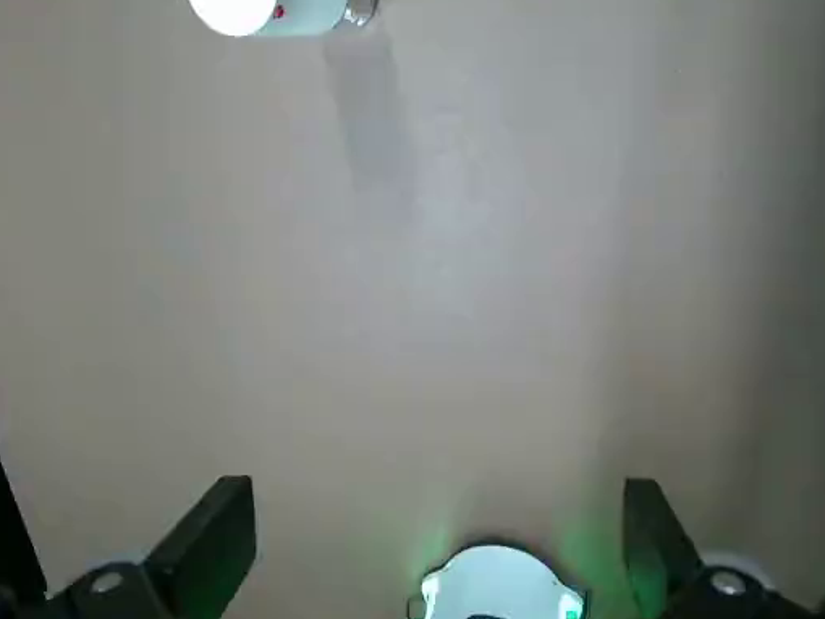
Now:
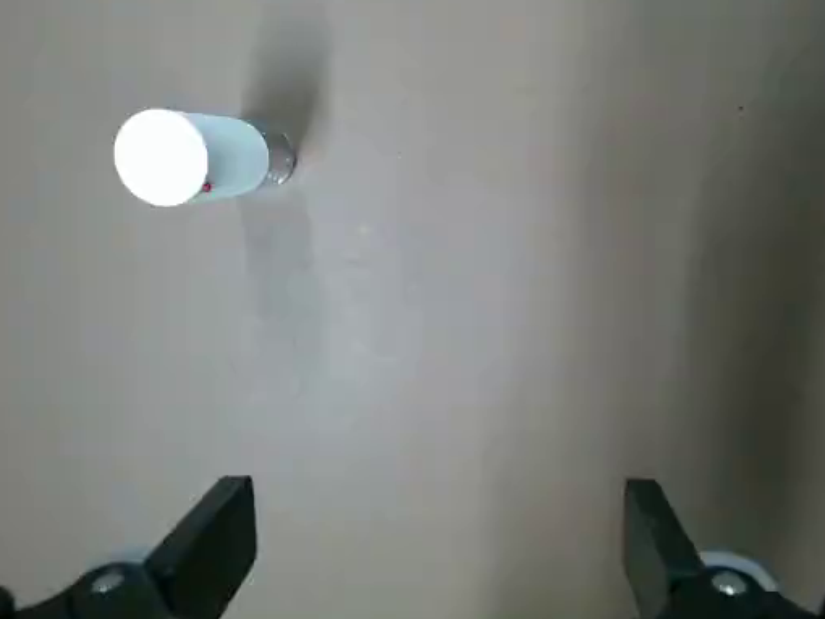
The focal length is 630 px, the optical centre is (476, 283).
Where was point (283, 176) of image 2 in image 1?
[366, 17]
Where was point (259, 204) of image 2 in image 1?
[344, 50]
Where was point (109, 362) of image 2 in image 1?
[213, 221]
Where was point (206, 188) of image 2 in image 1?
[276, 14]
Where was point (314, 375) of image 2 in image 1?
[407, 233]
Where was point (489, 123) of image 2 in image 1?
out of view
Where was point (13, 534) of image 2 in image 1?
[150, 378]
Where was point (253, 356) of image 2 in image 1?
[346, 213]
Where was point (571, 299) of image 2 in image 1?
[682, 147]
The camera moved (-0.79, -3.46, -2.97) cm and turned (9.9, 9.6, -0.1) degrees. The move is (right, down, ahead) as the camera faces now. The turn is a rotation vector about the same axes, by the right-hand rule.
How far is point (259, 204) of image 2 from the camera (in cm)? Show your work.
Match in image 1: (344, 50)
Lens distortion: small
Without the rotation = (344, 50) rotated by (-9.9, -9.6, 0.1) degrees = (238, 159)
Shift in y = 159 - 204 = -45 px
Pixels from centre = 159 - 283 = -124 px
Depth = (focal length * move down - pixels from centre * move ahead) / shift = (630 * (-3.46) - (-124) * (-2.97)) / (-45) = (-2179.8 - 368.28) / (-45) = -2548.08 / (-45) = 56.6 cm
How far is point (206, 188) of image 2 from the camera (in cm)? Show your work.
Match in image 1: (276, 14)
Lens distortion: small
Without the rotation = (276, 14) rotated by (-9.9, -9.6, 0.1) degrees = (168, 121)
Shift in y = 121 - 188 = -67 px
Pixels from centre = 121 - 283 = -162 px
Depth = (focal length * move down - pixels from centre * move ahead) / shift = (630 * (-3.46) - (-162) * (-2.97)) / (-67) = (-2179.8 - 481.14) / (-67) = -2660.94 / (-67) = 39.7 cm
